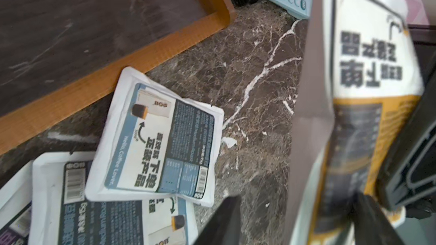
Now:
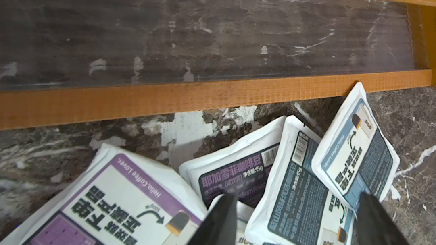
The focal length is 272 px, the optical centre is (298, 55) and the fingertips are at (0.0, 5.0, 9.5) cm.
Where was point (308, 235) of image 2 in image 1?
out of view
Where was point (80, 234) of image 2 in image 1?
out of view
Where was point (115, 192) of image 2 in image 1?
out of view
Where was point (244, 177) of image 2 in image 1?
out of view
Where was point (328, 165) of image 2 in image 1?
[116, 179]
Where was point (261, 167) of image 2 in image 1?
[19, 241]
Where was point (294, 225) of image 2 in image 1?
out of view
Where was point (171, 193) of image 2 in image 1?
out of view
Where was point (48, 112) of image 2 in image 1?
out of view
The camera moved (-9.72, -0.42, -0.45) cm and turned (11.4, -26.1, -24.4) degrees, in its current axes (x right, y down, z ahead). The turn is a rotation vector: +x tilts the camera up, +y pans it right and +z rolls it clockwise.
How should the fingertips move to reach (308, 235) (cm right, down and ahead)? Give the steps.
Match in image 1: out of view, so can't triangulate
Depth by eye: about 23.1 cm
Right of the camera: about 0.8 cm
Down from the camera: about 14.4 cm
Offset = (right, down, depth) - fingertips = (0.8, 14.4, 23.1) - (0.0, 5.0, 9.5) = (0.8, 9.4, 13.6) cm
Between the fingers? no
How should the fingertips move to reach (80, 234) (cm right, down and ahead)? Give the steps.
Match in image 1: out of view, so can't triangulate
Depth by eye: about 15.9 cm
Right of the camera: about -12.8 cm
Down from the camera: about 9.8 cm
Offset = (right, down, depth) - fingertips = (-12.8, 9.8, 15.9) - (0.0, 5.0, 9.5) = (-12.8, 4.8, 6.4) cm
Between the fingers? no
